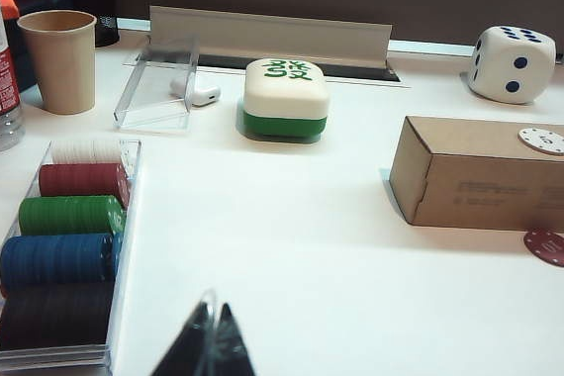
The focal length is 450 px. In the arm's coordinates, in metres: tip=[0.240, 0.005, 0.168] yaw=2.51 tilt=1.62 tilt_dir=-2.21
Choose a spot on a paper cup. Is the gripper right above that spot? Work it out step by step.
Paper cup: pixel (60, 58)
Where the gripper would land: below the image
Gap right in the image ≈ -0.183 m
Gap up in the image ≈ 0.365 m
Image right, in the arm's axes = (cos(yaw), sin(yaw)) = (cos(2.51), sin(2.51)) = (-0.807, 0.590)
Image up, in the arm's axes = (-sin(yaw), cos(yaw)) = (-0.590, -0.807)
Move = gap right × image right + gap up × image up = -0.183 × (-0.807, 0.590) + 0.365 × (-0.590, -0.807) = (-0.068, -0.403) m
New position = tip + move = (0.240, 0.005) + (-0.068, -0.403) = (0.172, -0.398) m
Distance to move = √((-0.068)² + (-0.403)²) = 0.409 m
Lined up (within 0.02 m)? 0.409 ≥ 0.02, so no
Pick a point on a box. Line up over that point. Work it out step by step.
Box: pixel (485, 176)
Where the gripper would land: below the image
Gap right in the image ≈ 0.184 m
Gap up in the image ≈ 0.226 m
Image right, in the arm's axes = (cos(yaw), sin(yaw)) = (cos(2.51), sin(2.51)) = (-0.807, 0.590)
Image up, in the arm's axes = (-sin(yaw), cos(yaw)) = (-0.590, -0.807)
Move = gap right × image right + gap up × image up = 0.184 × (-0.807, 0.590) + 0.226 × (-0.590, -0.807) = (-0.282, -0.074) m
New position = tip + move = (0.240, 0.005) + (-0.282, -0.074) = (-0.042, -0.069) m
Distance to move = √((-0.282)² + (-0.074)²) = 0.292 m
Already lined up (within 0.02 m)? 0.292 ≥ 0.02, so no
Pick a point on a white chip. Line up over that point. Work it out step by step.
White chip: pixel (540, 141)
Where the gripper would land: below the image
Gap right in the image ≈ 0.234 m
Gap up in the image ≈ 0.251 m
Image right, in the arm's axes = (cos(yaw), sin(yaw)) = (cos(2.51), sin(2.51)) = (-0.807, 0.590)
Image up, in the arm's axes = (-sin(yaw), cos(yaw)) = (-0.590, -0.807)
Move = gap right × image right + gap up × image up = 0.234 × (-0.807, 0.590) + 0.251 × (-0.590, -0.807) = (-0.337, -0.064) m
New position = tip + move = (0.240, 0.005) + (-0.337, -0.064) = (-0.097, -0.059) m
Distance to move = √((-0.337)² + (-0.064)²) = 0.343 m
Already lined up (within 0.02 m)? 0.343 ≥ 0.02, so no
